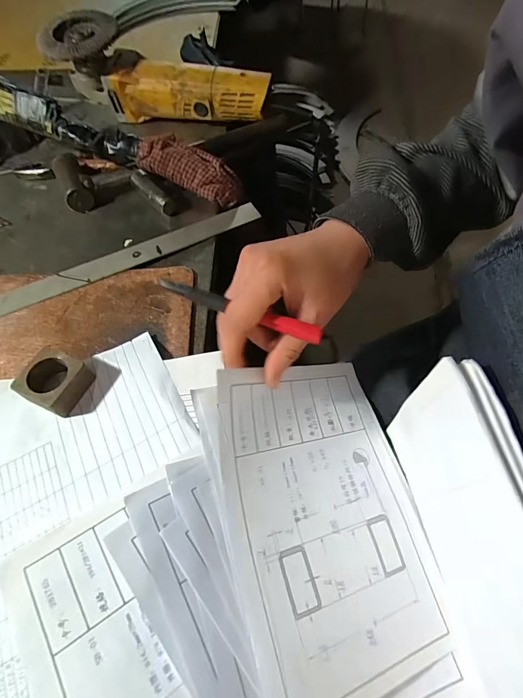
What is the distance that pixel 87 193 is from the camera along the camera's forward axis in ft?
1.375

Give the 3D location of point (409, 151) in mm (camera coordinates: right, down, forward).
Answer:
(116, -154, 289)

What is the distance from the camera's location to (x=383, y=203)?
0.268m

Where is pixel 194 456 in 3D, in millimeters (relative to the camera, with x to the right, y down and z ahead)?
(-46, 74, 255)

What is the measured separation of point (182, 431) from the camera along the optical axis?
0.275m

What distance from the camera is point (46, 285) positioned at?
1.205 ft

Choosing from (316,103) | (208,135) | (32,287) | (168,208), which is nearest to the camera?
(32,287)

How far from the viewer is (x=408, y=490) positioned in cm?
29.1

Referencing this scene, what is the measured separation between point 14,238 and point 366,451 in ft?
1.411

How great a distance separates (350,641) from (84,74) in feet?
2.135

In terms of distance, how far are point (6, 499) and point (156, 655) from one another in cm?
14.7

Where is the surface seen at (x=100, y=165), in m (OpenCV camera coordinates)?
(-0.197, -0.225, 0.456)

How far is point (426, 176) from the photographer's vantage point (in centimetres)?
27.9

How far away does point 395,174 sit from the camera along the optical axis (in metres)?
0.256

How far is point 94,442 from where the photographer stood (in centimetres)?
27.8

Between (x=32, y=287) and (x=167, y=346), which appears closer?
(x=167, y=346)

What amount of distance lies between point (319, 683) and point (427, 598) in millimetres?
95

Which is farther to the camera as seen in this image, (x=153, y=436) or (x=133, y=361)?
(x=133, y=361)

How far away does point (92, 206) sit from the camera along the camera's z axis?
0.431 metres

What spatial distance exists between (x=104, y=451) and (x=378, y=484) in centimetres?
20.7

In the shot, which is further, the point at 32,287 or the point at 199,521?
the point at 32,287

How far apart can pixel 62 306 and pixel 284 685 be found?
1.110 feet

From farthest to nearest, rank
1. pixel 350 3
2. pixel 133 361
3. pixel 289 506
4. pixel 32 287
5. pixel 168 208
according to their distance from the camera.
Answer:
pixel 350 3 → pixel 168 208 → pixel 32 287 → pixel 133 361 → pixel 289 506
